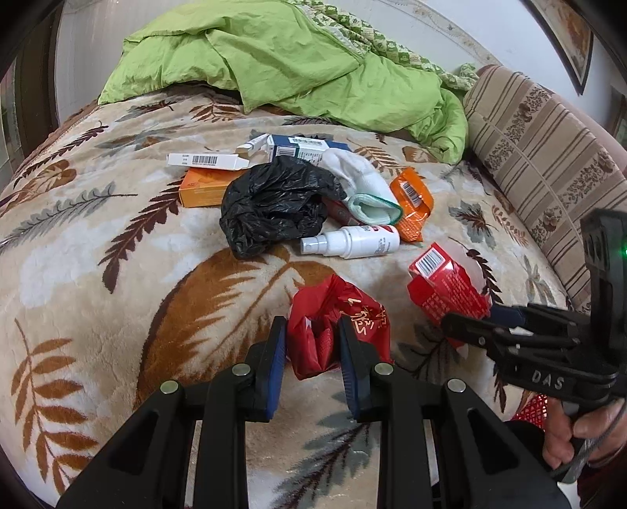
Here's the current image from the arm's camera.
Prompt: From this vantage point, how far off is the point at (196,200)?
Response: 8.2 in.

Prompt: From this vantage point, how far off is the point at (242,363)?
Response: 3.2 in.

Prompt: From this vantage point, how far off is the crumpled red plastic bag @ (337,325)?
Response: 4.4 in.

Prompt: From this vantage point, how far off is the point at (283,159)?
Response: 6.4 in.

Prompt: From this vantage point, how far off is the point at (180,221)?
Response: 7.8 in.

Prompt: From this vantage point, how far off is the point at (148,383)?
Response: 4.1 in.

